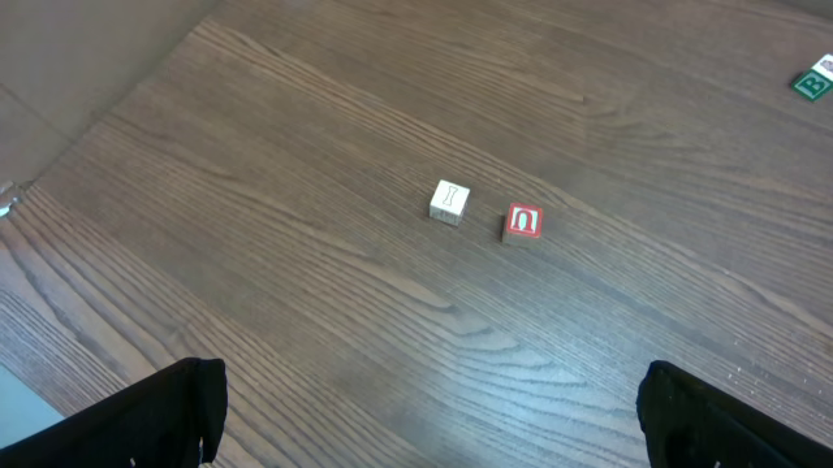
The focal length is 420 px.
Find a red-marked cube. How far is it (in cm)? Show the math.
Location: (525, 219)
Opposite edges: (520, 245), (527, 205)
Apparent size = sqrt((527 - 520)^2 + (245 - 205)^2) = 41 px
Physical size: about 3.8 cm
Distance from the camera = focal length * physical size / apparent size = 420 * 3.8 / 41 = 38.9 cm
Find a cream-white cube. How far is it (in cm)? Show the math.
Location: (449, 200)
Opposite edges: (442, 220), (455, 184)
Apparent size = sqrt((455 - 442)^2 + (220 - 184)^2) = 38 px
Physical size: about 3.6 cm
Distance from the camera = focal length * physical size / apparent size = 420 * 3.6 / 38 = 39.8 cm
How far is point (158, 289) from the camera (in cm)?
40.6
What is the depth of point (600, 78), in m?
0.482
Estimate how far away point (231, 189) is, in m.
0.443
